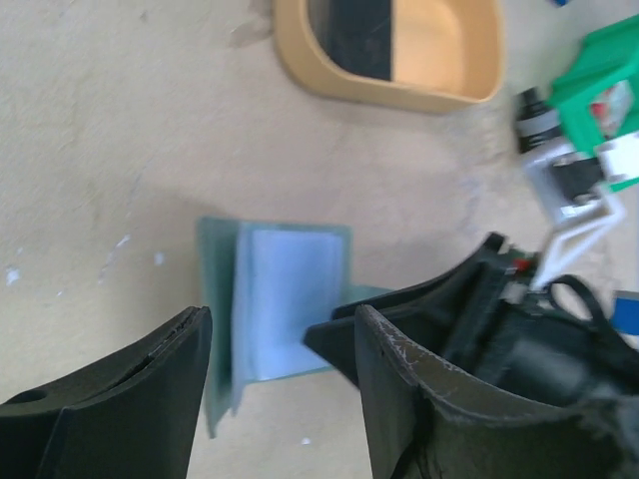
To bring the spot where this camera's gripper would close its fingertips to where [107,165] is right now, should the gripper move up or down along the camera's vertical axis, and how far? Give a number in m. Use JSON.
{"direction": "up", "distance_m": 0.067}

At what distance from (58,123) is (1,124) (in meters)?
0.025

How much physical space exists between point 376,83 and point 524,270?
0.147m

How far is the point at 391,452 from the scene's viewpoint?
0.296 ft

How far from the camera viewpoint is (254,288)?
0.875 feet

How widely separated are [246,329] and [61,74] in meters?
0.173

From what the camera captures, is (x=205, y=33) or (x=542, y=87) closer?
(x=205, y=33)

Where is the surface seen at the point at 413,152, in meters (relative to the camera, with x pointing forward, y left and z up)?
(0.355, -0.077, 0.071)

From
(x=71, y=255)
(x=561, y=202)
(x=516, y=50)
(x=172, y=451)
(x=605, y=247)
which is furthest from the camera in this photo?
(x=605, y=247)

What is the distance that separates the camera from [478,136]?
0.400m

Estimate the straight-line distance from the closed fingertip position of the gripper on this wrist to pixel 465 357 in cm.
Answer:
10.4

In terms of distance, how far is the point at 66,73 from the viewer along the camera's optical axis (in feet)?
0.710

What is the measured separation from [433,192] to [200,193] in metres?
0.202

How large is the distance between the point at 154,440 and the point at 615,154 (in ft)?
0.673

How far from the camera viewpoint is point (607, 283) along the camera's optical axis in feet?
1.776

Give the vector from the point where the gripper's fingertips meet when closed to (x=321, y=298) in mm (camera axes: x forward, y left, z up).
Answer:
(148, -15, -14)

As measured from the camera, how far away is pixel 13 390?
0.204 m

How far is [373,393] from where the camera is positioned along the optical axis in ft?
0.364

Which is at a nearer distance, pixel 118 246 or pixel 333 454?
pixel 118 246

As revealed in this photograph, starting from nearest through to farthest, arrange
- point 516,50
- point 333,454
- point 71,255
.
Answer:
point 71,255
point 333,454
point 516,50

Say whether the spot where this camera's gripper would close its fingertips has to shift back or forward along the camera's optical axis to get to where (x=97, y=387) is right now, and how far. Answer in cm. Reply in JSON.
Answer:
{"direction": "back", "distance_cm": 7.3}

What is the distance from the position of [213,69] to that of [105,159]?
86 mm

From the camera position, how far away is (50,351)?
0.213 m

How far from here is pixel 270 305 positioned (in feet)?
0.893

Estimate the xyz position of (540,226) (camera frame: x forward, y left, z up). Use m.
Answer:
(0.457, -0.232, 0.014)

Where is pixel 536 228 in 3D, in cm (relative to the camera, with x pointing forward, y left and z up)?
(45.4, -22.6, 1.2)

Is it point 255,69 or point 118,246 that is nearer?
point 118,246
